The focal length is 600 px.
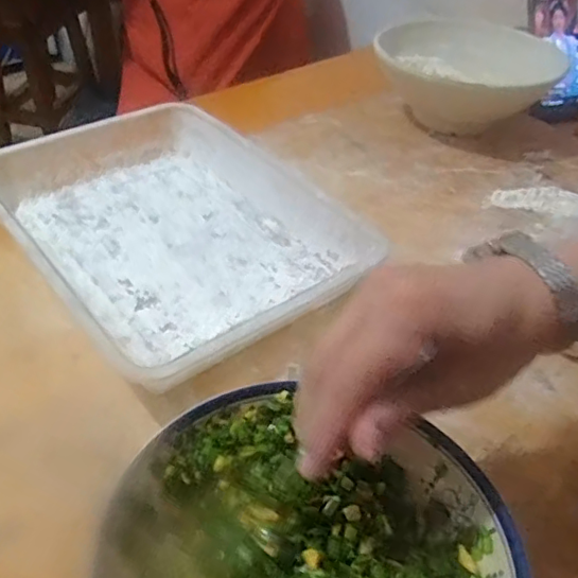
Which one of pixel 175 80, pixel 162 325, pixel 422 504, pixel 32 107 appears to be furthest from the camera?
pixel 32 107

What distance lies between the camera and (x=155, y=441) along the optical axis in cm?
30.2

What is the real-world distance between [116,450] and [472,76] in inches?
26.21

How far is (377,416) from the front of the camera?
243 mm

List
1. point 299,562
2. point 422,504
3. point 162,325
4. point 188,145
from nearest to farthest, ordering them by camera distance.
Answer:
point 299,562 → point 422,504 → point 162,325 → point 188,145

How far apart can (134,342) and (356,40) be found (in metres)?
1.197

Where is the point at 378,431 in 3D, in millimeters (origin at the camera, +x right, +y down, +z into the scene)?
(36, 57, 243)

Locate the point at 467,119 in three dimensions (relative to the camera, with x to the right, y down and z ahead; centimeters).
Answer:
(20.7, -19.7, 71.3)

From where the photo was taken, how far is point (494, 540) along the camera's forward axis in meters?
0.283

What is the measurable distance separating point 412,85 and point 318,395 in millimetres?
529

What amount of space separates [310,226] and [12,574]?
346mm

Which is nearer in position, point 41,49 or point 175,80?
point 175,80

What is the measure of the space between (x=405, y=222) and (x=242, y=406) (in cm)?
32.7

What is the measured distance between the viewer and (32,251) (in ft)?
1.473

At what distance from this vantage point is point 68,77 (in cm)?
246.4

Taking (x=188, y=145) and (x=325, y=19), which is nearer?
(x=188, y=145)

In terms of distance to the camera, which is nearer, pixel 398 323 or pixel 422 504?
pixel 398 323

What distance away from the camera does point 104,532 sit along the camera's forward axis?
0.267m

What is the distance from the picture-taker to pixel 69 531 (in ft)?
1.102

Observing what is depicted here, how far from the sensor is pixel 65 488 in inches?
14.07

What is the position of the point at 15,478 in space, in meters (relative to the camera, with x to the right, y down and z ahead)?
(-0.167, 0.116, 0.362)

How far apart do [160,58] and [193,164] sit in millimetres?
635

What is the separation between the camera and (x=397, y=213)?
0.607 metres
